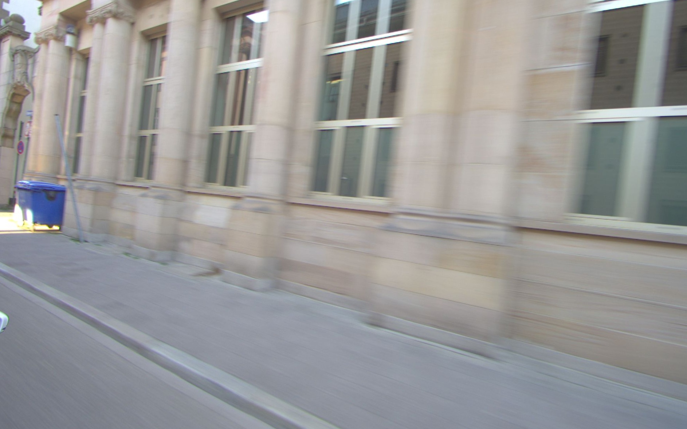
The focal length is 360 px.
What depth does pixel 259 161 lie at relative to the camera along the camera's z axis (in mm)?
6206

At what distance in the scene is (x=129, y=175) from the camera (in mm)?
9619

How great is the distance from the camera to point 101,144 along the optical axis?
940cm

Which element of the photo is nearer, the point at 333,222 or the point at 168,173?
the point at 333,222

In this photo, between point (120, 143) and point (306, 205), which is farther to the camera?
point (120, 143)

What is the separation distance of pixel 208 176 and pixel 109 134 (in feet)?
11.5

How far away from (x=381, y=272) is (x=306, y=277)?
1.60 meters

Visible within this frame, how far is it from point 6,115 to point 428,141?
59.9ft

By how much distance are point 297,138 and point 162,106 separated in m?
3.55

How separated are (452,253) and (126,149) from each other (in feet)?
29.8

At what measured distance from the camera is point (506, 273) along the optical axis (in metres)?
4.04

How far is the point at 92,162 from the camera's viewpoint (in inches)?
378

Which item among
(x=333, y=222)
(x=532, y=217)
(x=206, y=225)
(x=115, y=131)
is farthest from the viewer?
(x=115, y=131)

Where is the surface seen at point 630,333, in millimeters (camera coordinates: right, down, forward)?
(2944, 1172, 3640)

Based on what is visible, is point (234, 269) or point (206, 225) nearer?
point (234, 269)

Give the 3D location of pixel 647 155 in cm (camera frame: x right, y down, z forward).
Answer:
(340, -63, 403)

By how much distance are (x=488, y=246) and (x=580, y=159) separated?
160 centimetres

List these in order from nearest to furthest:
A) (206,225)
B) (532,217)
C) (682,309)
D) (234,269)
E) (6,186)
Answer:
(682,309) → (532,217) → (234,269) → (206,225) → (6,186)

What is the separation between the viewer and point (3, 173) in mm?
15034

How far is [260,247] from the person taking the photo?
5945 mm

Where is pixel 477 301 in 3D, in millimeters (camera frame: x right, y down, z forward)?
(1516, 957, 4046)

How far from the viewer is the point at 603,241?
3908 mm

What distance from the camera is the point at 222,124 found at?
28.5 ft
